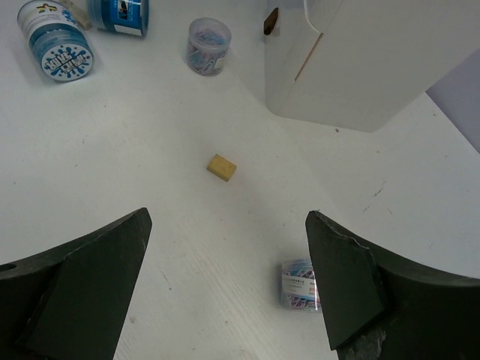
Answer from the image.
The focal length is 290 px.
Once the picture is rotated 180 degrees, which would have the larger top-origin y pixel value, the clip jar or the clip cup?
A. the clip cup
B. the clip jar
A. the clip cup

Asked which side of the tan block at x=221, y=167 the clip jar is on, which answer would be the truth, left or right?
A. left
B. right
B. right

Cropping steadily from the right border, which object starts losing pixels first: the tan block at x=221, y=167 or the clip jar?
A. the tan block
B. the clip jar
B. the clip jar

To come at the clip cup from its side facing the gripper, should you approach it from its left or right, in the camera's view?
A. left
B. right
B. right

